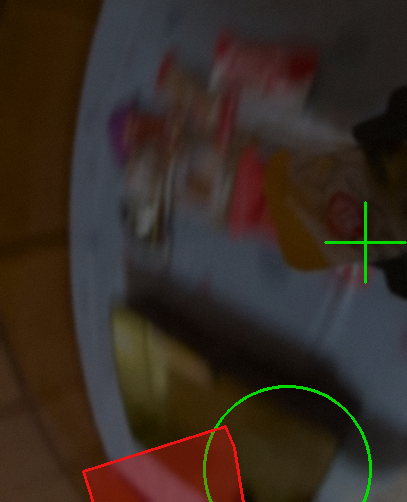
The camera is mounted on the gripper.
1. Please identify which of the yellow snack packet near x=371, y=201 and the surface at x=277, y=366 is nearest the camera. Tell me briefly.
The yellow snack packet near x=371, y=201.
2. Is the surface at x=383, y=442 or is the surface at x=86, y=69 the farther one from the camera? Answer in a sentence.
The surface at x=86, y=69 sits farther back.
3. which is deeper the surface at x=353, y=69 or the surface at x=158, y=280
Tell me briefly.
the surface at x=158, y=280
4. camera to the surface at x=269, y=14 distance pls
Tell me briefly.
Approximately 19.9 centimeters.
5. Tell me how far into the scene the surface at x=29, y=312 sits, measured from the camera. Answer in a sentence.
I'd say 54.9 centimeters.
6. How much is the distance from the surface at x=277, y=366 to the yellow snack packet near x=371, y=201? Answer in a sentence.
It comes to 22.3 centimeters.
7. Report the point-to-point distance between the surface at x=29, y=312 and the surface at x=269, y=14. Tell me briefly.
~60.3 centimeters
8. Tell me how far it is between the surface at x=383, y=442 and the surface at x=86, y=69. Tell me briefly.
Looks like 57.0 centimeters.
